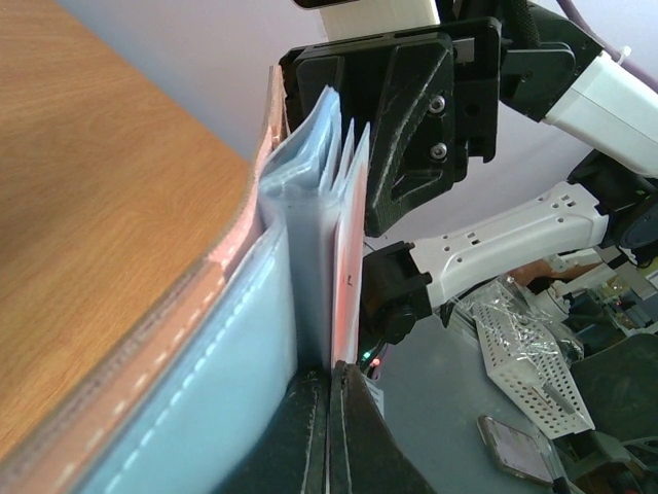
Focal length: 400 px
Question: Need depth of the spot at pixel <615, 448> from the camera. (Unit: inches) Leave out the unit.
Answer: 55.7

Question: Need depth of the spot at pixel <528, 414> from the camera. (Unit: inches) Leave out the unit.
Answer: 29.1

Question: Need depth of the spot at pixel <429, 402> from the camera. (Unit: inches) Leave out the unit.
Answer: 22.2

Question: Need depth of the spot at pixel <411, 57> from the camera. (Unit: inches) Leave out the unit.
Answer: 5.9

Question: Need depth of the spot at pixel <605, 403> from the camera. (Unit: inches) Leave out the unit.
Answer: 70.5

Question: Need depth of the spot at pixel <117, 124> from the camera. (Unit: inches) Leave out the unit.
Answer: 19.6

